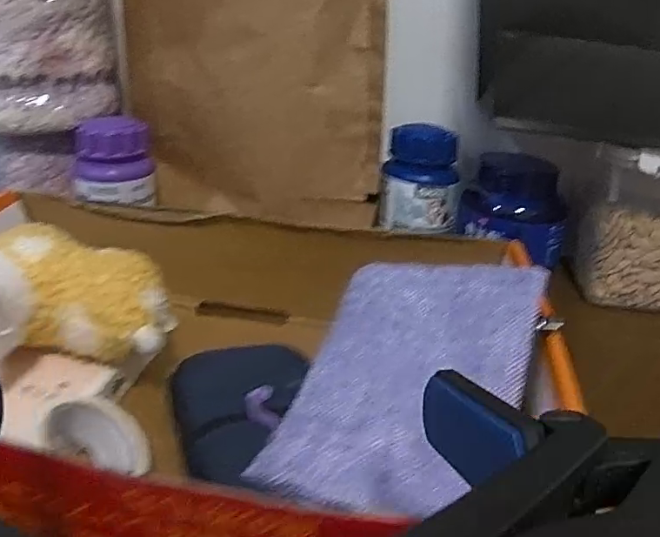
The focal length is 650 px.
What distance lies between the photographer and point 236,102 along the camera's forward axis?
459 millimetres

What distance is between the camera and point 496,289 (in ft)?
0.941

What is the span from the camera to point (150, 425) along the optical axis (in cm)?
30.0

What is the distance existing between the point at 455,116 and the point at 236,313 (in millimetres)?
251

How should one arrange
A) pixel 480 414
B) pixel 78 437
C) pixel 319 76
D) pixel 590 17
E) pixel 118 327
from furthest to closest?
pixel 319 76 > pixel 590 17 > pixel 118 327 > pixel 78 437 > pixel 480 414

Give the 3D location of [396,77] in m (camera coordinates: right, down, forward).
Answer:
(0.058, -0.155, 0.514)

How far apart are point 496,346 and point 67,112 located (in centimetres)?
35.4

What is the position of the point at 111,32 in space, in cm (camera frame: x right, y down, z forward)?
(-17.3, -19.1, 47.7)

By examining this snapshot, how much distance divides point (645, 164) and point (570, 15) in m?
0.109

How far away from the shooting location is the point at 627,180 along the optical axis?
0.415m

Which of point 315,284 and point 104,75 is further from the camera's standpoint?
point 104,75

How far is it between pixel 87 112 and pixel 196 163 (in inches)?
3.69

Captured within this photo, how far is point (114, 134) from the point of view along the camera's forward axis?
43.6 centimetres

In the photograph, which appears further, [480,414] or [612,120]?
[612,120]

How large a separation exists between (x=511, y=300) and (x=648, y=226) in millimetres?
214

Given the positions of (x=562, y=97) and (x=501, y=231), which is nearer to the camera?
(x=562, y=97)

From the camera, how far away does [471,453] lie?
4.51 inches

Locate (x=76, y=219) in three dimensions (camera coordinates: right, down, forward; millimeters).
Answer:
(-165, -31, 398)

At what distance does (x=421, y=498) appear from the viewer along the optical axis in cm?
21.9

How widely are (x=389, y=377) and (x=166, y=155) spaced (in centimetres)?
30.7

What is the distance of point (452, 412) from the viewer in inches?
4.82

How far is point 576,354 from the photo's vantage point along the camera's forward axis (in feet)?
1.291

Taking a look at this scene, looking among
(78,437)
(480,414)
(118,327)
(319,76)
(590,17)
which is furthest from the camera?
(319,76)
